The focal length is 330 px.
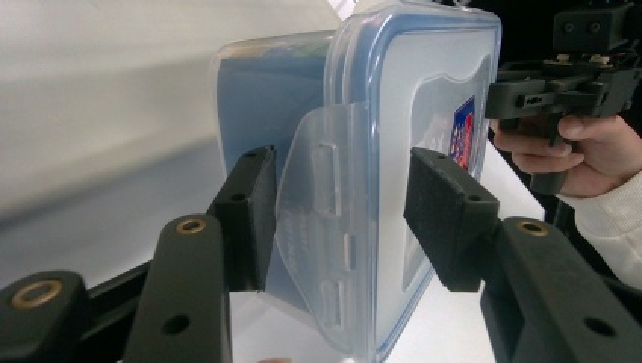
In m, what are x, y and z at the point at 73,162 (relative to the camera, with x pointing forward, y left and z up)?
(0.144, 0.109, 0.008)

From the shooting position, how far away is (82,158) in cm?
14.8

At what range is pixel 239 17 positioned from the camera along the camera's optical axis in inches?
10.95

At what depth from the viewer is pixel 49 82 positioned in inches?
6.17

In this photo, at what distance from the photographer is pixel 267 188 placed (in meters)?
0.095

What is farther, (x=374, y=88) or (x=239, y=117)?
(x=239, y=117)

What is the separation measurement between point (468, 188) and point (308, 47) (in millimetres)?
64

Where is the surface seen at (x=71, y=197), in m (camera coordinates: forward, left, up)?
(0.145, 0.111, -0.007)

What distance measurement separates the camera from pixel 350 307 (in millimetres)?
108

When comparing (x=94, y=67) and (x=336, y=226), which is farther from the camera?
(x=94, y=67)

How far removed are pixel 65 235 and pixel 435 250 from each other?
147 mm

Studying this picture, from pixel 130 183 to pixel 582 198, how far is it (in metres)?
0.375

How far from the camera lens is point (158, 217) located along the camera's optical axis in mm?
164

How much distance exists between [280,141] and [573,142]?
0.276m

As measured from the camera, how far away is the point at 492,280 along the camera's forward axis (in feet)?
0.241

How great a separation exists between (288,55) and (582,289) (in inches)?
3.73

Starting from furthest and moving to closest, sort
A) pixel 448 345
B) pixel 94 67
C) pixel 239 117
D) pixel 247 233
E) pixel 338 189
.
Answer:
pixel 448 345 → pixel 94 67 → pixel 239 117 → pixel 338 189 → pixel 247 233

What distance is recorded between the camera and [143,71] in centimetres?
19.3

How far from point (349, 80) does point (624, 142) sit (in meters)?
0.289

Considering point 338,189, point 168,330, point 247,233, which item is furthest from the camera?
point 338,189

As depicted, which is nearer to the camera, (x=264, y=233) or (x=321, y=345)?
(x=264, y=233)

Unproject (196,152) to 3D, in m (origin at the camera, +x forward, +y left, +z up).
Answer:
(0.195, 0.073, 0.017)

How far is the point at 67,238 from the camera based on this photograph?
0.137 metres
